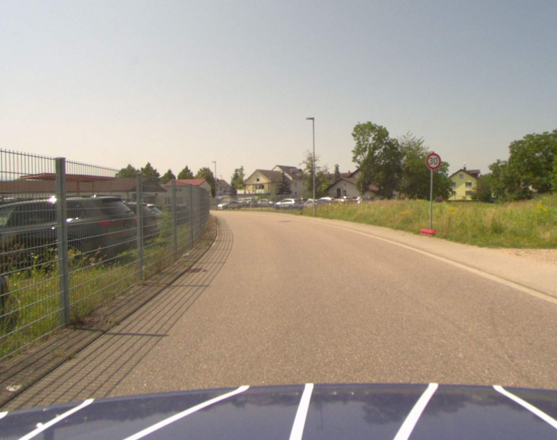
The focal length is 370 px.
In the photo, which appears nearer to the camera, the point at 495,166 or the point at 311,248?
the point at 311,248

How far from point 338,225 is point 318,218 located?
651cm

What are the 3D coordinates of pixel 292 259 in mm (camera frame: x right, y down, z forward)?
(418, 1070, 10081)

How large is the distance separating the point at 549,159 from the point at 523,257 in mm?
54635

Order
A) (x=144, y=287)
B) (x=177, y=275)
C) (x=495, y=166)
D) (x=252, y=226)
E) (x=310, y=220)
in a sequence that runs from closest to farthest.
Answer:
1. (x=144, y=287)
2. (x=177, y=275)
3. (x=252, y=226)
4. (x=310, y=220)
5. (x=495, y=166)

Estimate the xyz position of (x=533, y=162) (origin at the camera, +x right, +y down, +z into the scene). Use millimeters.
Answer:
(39486, -8734, 53081)

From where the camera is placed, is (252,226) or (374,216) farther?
(252,226)

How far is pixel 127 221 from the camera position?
22.1 ft

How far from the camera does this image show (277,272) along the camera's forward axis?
8.56m

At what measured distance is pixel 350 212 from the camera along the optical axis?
22.6m

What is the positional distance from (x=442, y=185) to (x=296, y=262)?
2546 inches

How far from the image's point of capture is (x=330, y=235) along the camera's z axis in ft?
51.1

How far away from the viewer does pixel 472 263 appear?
8074 mm

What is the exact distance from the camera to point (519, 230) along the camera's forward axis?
10.4 m

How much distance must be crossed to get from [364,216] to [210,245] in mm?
10080

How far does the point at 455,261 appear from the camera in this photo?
8445mm

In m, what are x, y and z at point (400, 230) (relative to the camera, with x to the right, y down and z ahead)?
(5.07, 0.44, 14.76)

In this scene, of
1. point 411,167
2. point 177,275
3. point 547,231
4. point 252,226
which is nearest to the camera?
point 177,275

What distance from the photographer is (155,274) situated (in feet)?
26.5

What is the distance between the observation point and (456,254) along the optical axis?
930cm

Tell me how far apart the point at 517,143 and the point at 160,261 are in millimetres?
60867

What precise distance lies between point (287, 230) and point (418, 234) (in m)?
7.06

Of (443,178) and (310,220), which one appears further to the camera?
(443,178)
